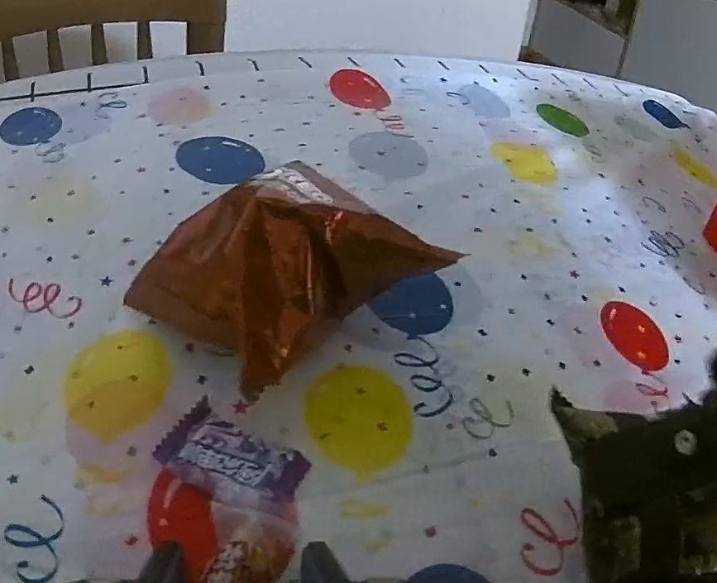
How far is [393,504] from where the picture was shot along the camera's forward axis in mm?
178

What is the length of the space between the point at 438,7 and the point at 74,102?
973mm

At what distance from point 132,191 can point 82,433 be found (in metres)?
0.143

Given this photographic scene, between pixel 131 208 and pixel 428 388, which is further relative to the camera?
pixel 131 208

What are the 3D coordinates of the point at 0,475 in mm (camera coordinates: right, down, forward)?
(-110, 54, 160)

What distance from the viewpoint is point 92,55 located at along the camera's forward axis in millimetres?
649

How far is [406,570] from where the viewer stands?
0.162m

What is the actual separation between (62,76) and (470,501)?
1.222 ft

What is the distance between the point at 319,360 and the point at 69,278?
0.109 meters

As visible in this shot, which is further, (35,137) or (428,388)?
(35,137)

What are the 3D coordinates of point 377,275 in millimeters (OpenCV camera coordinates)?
(6, -5, 205)

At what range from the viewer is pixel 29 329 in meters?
0.208

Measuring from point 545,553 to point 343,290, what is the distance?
0.106 m

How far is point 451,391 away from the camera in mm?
216

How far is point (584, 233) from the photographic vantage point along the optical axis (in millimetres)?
315

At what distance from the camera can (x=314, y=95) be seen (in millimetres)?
385

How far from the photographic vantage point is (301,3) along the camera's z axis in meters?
1.043

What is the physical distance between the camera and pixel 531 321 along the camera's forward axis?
0.253 metres

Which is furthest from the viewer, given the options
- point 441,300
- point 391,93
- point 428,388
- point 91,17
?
point 91,17

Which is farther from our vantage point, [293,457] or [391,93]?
[391,93]

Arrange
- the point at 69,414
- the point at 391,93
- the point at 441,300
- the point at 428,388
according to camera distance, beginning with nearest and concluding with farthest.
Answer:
the point at 69,414
the point at 428,388
the point at 441,300
the point at 391,93

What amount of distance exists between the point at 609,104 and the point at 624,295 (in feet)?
0.909

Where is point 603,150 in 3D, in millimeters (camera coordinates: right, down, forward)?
(174, -104, 405)
